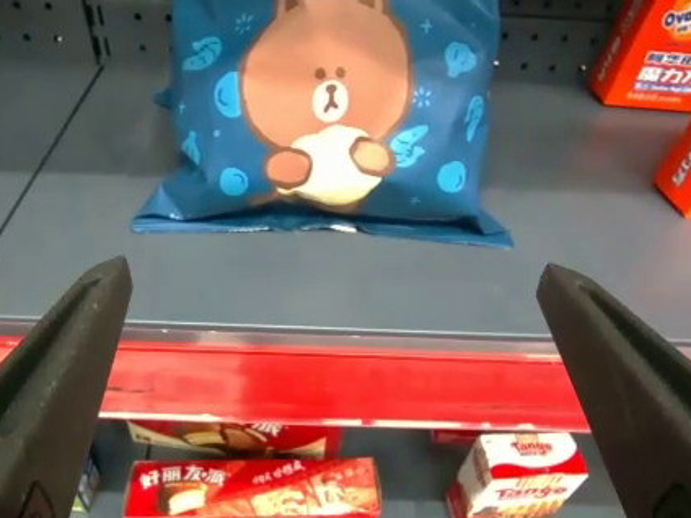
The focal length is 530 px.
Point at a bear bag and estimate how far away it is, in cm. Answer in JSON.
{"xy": [328, 113], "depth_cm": 26.5}
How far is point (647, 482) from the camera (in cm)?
8.4
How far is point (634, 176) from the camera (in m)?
0.358
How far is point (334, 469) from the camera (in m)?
0.519
